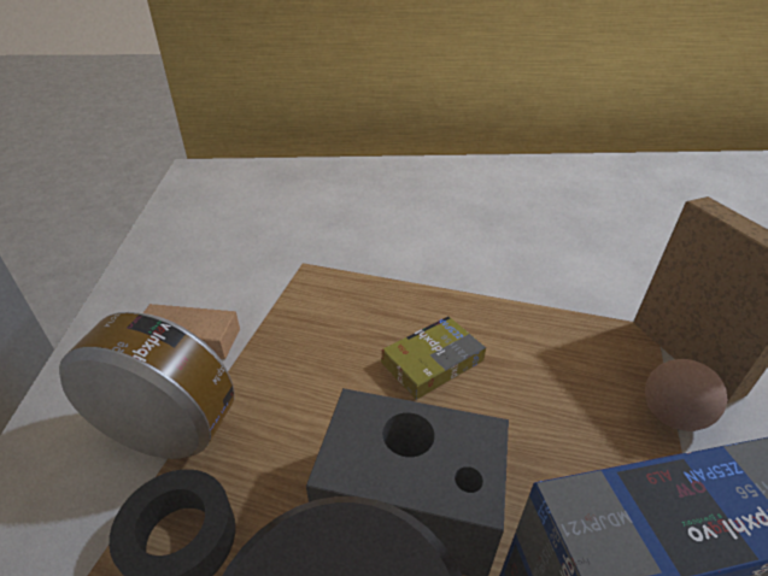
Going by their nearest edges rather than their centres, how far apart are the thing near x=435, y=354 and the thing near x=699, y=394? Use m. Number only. 0.098
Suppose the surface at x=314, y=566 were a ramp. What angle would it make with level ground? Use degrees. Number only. 0
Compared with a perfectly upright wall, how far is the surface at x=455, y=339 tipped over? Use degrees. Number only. 90
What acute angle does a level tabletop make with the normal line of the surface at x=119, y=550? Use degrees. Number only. 90
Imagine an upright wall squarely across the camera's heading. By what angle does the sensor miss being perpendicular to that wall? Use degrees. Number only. 51
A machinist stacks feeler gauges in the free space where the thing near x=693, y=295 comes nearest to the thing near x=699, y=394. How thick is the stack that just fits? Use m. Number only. 0.018
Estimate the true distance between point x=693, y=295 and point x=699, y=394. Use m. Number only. 0.074
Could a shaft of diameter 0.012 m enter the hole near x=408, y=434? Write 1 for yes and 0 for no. 1
